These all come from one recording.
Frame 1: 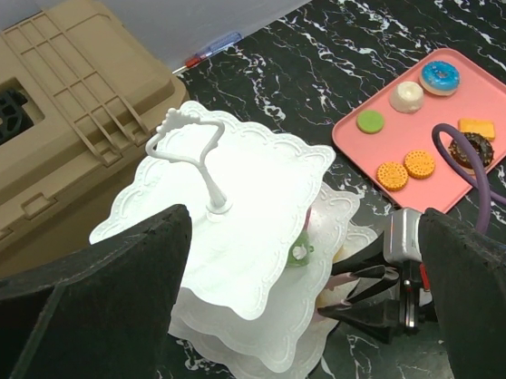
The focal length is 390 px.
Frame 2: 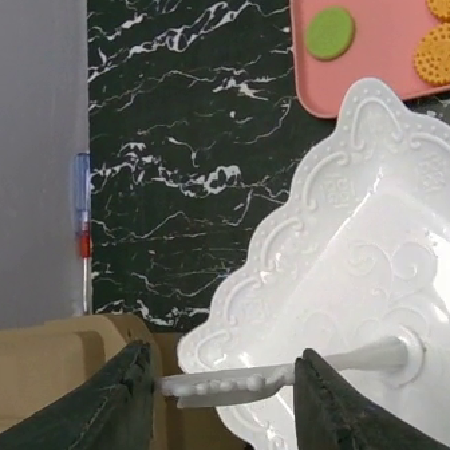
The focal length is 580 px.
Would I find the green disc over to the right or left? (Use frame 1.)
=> right
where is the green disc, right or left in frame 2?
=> right
